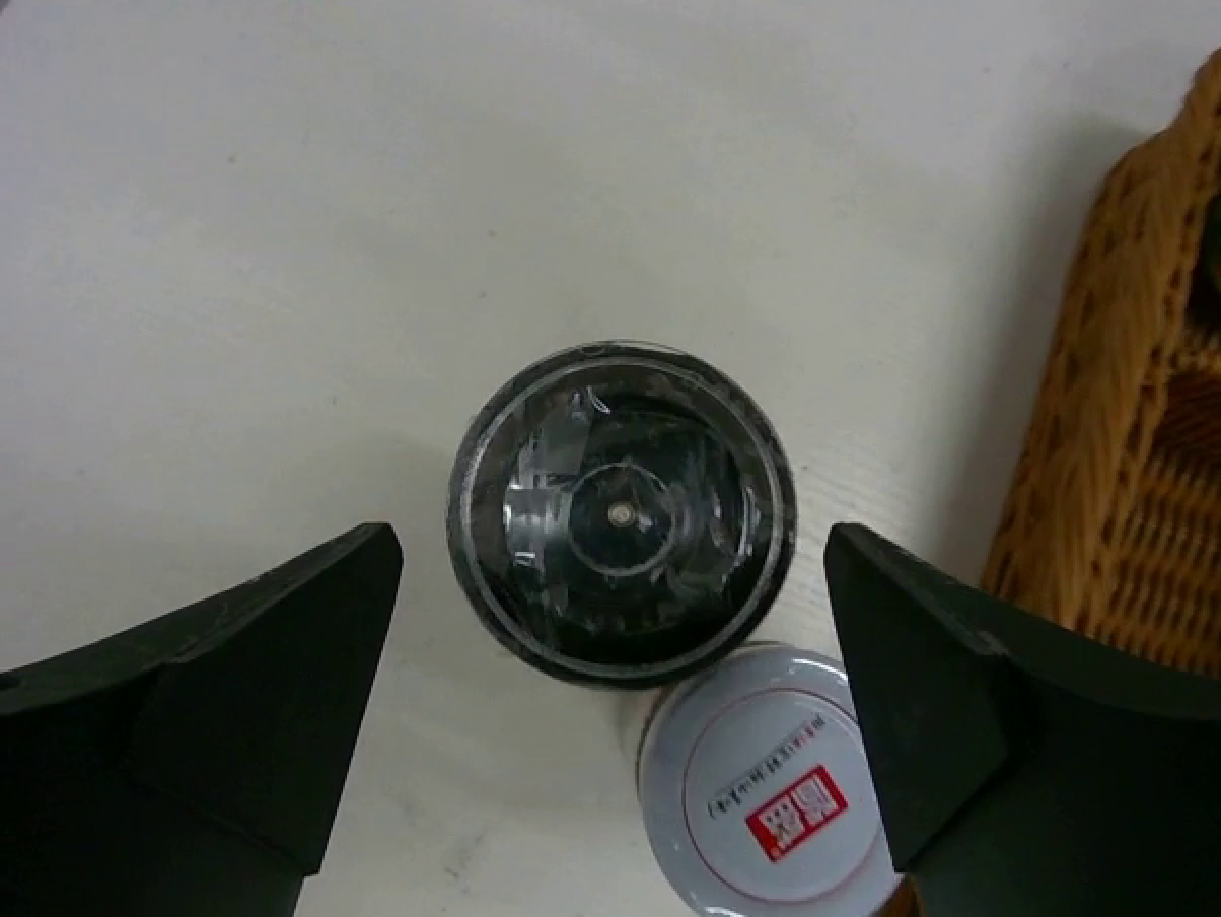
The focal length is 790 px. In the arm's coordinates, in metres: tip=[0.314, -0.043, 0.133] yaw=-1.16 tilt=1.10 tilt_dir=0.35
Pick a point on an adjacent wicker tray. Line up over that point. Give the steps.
Adjacent wicker tray: pixel (1146, 536)
Going straight down, the gripper lands at: (608, 543)
Error right in the picture: about 0.194 m
Error up in the picture: about 0.015 m
Picture right, in the arm's axes = (cos(yaw), sin(yaw)) = (cos(-1.16), sin(-1.16)) = (0.399, -0.917)
Picture up, in the arm's axes = (-sin(yaw), cos(yaw)) = (0.917, 0.399)
Move = error right * picture right + error up * picture up = 0.194 * (0.399, -0.917) + 0.015 * (0.917, 0.399) = (0.091, -0.172) m
Target = tip + move = (0.314, -0.043) + (0.091, -0.172) = (0.405, -0.215) m
Length of the move = sqrt(0.091^2 + (-0.172)^2) = 0.195 m
Lined up before moving (within 0.02 m)? 0.195 >= 0.02, so no
